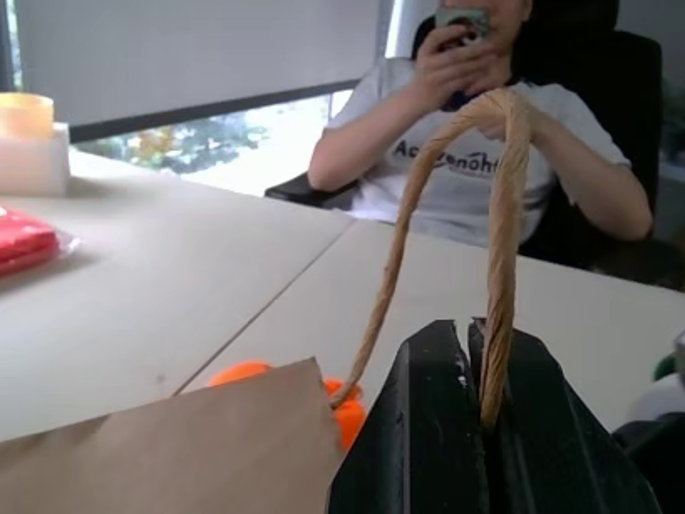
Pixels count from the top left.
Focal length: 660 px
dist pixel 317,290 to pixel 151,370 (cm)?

Pixel 317,290 and pixel 151,370 sit about 17.8 centimetres from each other.

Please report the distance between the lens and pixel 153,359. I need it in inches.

Pixel 153,359 appears at a camera distance of 18.0 inches.

